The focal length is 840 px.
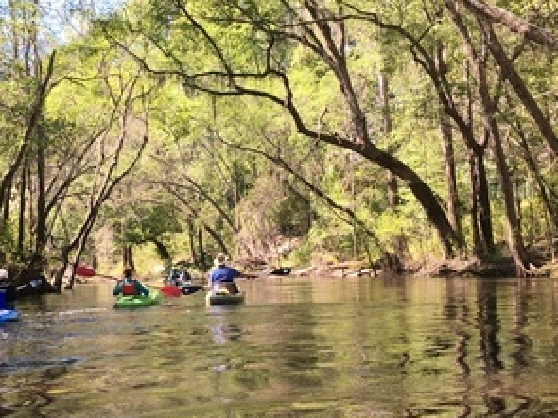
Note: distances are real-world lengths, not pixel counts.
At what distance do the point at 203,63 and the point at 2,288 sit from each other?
45.7 feet

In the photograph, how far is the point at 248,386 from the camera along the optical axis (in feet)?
23.6

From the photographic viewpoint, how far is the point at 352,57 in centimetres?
3370

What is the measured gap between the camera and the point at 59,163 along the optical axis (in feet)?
104

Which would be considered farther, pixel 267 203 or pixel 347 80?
pixel 267 203

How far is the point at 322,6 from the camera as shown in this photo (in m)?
27.9

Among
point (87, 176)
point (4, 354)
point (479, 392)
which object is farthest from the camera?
point (87, 176)

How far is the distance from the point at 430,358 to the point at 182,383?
2692mm

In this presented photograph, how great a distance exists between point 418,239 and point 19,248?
15769 millimetres

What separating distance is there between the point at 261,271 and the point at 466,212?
13974mm

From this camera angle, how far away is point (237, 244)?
5280 centimetres

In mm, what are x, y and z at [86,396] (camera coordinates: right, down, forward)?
(-1623, 1582, 6914)

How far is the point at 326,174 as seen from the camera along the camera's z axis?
135ft

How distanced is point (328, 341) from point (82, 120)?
2273 centimetres

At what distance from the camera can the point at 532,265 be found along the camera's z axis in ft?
90.1

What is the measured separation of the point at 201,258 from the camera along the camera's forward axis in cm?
5707

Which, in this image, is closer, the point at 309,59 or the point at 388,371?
the point at 388,371

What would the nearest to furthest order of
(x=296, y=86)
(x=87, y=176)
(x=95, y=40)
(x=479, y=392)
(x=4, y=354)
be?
1. (x=479, y=392)
2. (x=4, y=354)
3. (x=95, y=40)
4. (x=296, y=86)
5. (x=87, y=176)

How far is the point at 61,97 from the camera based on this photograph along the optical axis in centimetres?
2975

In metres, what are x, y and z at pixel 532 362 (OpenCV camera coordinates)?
(2.35, 1.44, 8.24)

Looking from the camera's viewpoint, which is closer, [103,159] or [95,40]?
[95,40]

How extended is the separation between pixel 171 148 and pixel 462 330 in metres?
39.6

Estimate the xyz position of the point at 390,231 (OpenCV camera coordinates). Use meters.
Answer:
(4.46, 0.93, 35.01)
